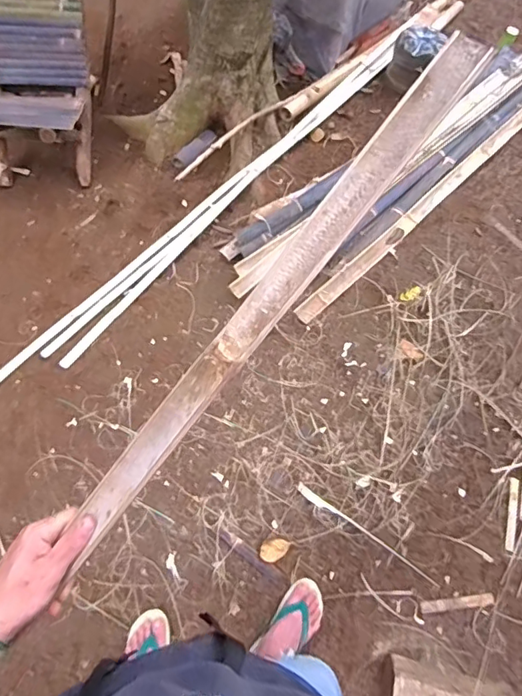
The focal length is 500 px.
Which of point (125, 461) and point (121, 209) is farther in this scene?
point (121, 209)

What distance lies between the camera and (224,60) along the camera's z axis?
6.329 feet

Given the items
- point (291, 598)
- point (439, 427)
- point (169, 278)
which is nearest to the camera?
point (291, 598)

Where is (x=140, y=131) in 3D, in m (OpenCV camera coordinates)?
(-0.577, -1.042, 2.255)

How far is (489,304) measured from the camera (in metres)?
1.786

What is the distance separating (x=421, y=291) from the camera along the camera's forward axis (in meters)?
1.769

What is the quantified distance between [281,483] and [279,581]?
0.803 feet

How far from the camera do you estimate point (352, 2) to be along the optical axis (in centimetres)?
211.0

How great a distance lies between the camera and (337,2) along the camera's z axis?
2.104m

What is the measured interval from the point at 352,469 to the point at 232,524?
1.262 ft

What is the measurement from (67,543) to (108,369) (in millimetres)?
1210

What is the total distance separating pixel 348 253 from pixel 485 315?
52.4 centimetres

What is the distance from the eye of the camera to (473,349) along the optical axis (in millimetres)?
1721

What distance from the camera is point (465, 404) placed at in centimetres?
164.3

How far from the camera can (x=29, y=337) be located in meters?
1.743

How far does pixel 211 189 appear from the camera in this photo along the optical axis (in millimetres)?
2098

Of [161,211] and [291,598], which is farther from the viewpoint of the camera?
[161,211]

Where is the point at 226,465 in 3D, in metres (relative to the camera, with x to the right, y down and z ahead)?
(-0.103, 0.336, 1.554)

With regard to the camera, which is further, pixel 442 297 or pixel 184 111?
pixel 184 111

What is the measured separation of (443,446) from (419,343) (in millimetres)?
332

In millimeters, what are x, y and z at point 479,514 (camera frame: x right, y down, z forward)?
(622, 459, 1524)

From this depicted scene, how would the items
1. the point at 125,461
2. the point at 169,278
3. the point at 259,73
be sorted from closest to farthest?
the point at 125,461 < the point at 169,278 < the point at 259,73

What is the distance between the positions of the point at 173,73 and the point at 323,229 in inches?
96.29
